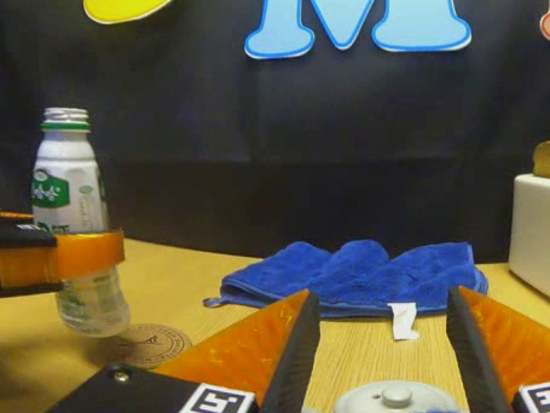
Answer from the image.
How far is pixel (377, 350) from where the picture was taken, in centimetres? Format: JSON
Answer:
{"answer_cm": 31.1}
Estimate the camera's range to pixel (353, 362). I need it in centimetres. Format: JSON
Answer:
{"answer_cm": 29.5}
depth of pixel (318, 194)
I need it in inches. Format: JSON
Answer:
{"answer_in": 23.1}
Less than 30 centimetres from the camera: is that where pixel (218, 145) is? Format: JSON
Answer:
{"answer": false}
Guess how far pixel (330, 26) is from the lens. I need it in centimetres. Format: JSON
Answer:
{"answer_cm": 52.9}
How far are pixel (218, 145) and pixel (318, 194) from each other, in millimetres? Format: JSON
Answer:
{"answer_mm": 181}
